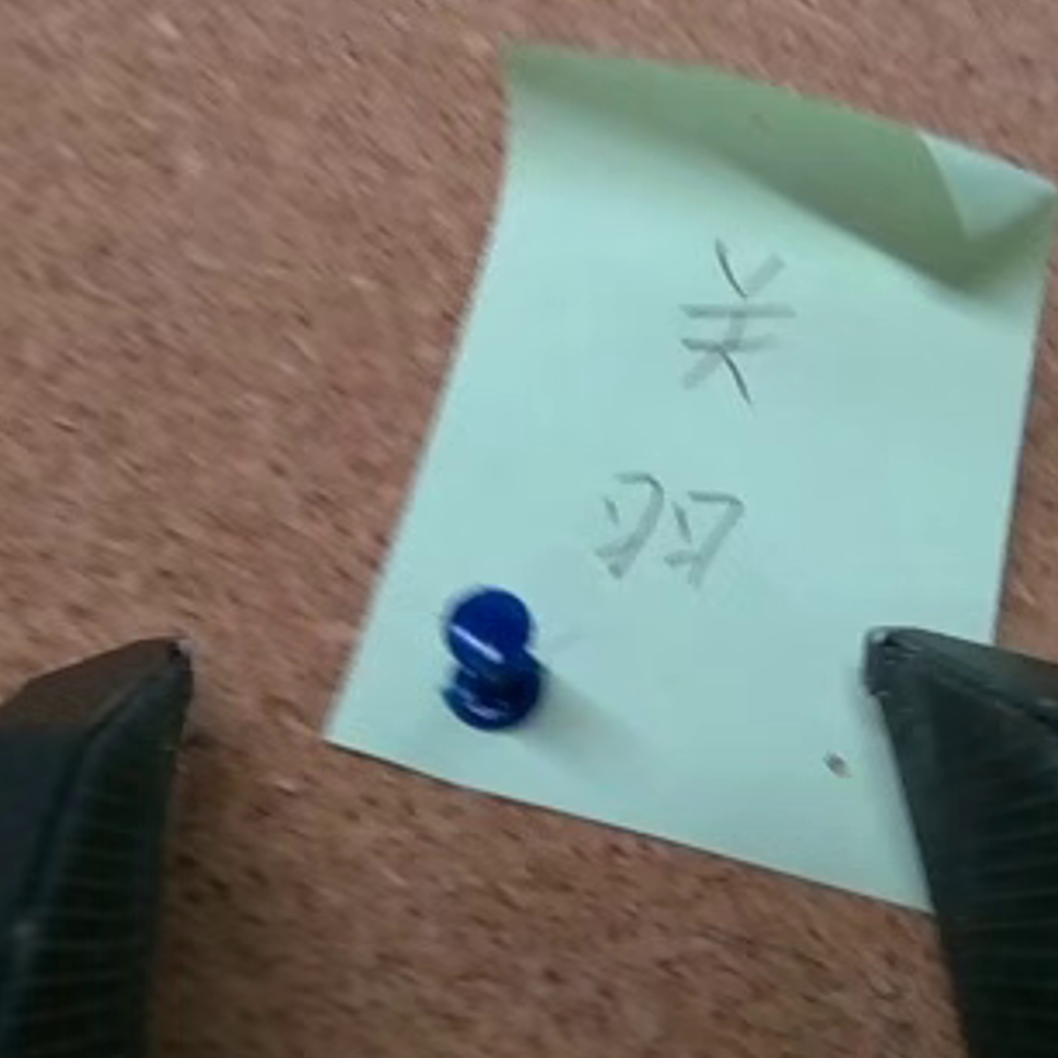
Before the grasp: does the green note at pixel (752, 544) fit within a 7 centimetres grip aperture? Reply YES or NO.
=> YES
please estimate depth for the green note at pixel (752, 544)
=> roughly 12.0 centimetres
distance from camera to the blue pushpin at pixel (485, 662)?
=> roughly 10.3 centimetres
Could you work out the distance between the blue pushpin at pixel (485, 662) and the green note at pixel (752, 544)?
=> roughly 3.1 centimetres
